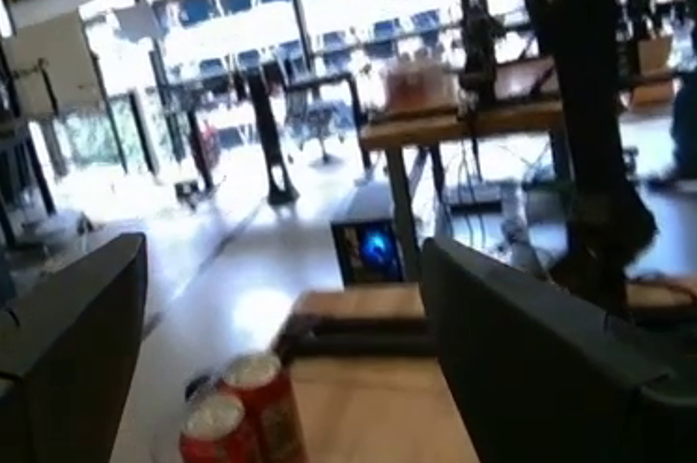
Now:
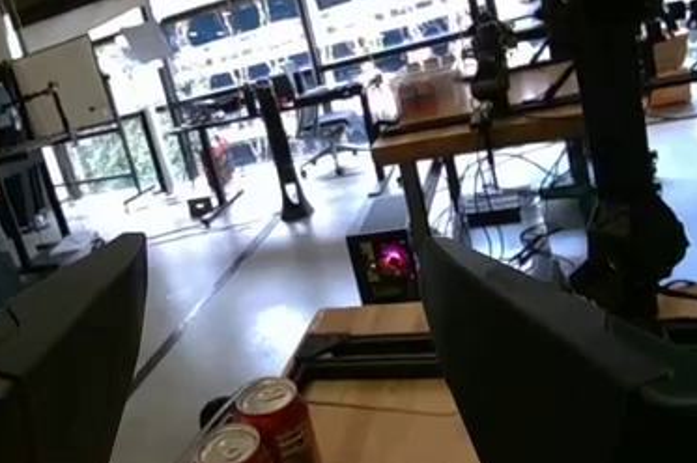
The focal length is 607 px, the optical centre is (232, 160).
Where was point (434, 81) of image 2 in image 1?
[423, 71]
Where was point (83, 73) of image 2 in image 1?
[73, 52]
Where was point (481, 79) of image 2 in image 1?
[469, 71]
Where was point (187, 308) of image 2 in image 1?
[173, 289]
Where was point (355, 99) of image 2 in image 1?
[345, 87]
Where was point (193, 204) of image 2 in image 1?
[180, 187]
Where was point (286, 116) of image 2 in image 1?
[276, 101]
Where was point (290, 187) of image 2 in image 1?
[277, 172]
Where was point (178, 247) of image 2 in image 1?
[164, 228]
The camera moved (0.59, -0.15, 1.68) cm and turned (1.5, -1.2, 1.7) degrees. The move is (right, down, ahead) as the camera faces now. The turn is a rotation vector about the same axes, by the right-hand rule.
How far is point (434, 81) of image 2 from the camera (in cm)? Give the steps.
Same point in image 1: (423, 71)
Lens distortion: small
Corrected for the turn = (423, 71) rotated by (-1.5, 1.2, -1.7) degrees = (434, 81)
Disparity in x = 434 − 434 = 0 px, too small to triangulate
Estimated depth ≈ 227.3 cm
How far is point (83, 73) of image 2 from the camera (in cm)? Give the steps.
Same point in image 1: (73, 52)
Lens distortion: small
Corrected for the turn = (73, 52) rotated by (-1.5, 1.2, -1.7) degrees = (84, 73)
Disparity in x = 84 − 83 = 1 px, too small to triangulate
Estimated depth ≈ 463.1 cm
